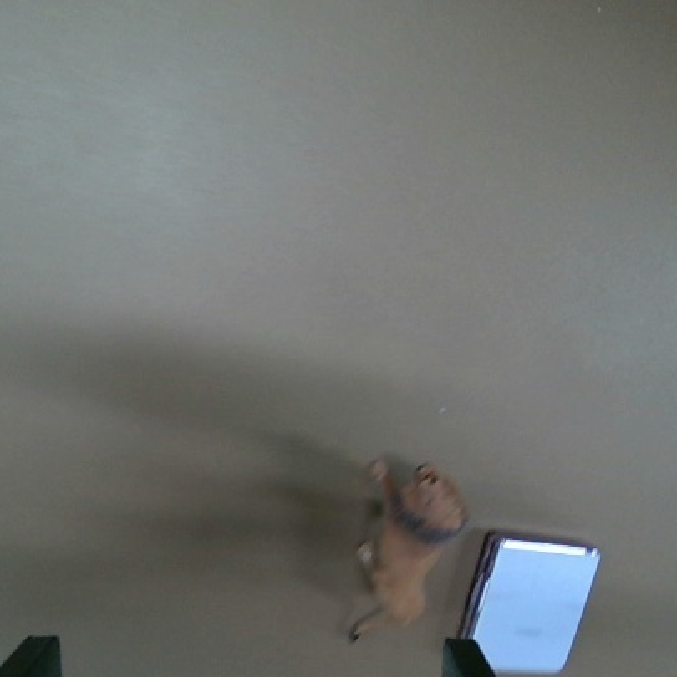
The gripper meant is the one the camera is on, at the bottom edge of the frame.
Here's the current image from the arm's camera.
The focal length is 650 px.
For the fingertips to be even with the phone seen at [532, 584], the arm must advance 23 centimetres.
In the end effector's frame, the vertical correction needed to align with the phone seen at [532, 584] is 7 centimetres down.
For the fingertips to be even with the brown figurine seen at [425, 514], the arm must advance 15 centimetres.
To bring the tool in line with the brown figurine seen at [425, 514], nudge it right.
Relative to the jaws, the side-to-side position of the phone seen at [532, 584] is 16 centimetres right.
